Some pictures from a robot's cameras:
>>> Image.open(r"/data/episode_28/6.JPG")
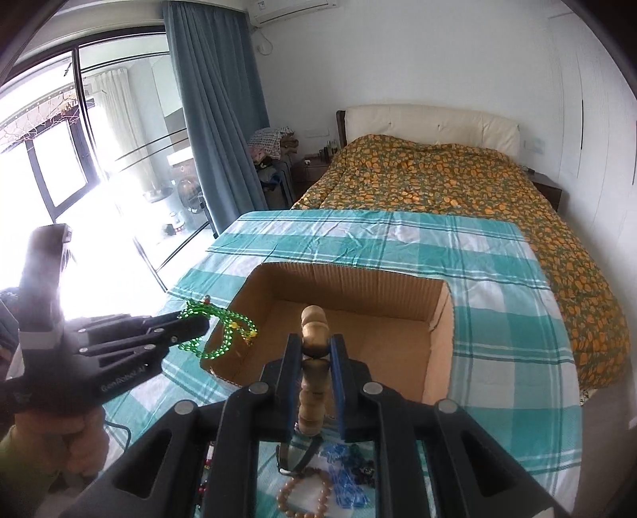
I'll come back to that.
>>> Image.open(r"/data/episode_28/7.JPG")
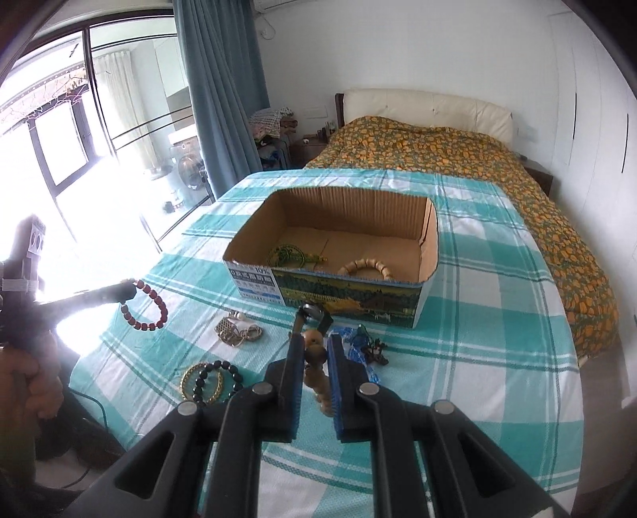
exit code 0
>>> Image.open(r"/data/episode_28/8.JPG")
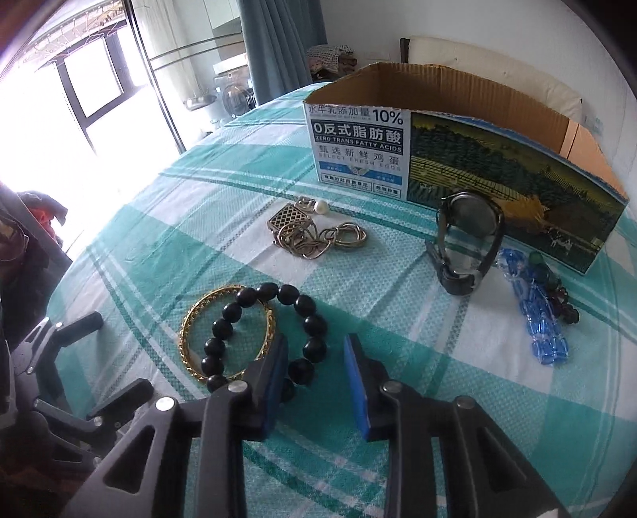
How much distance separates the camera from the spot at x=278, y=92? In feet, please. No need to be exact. 4
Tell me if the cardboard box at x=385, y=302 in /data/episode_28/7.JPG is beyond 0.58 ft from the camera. Yes.
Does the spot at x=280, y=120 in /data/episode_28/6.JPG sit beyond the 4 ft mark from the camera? Yes.
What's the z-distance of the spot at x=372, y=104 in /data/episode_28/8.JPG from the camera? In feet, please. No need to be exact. 1
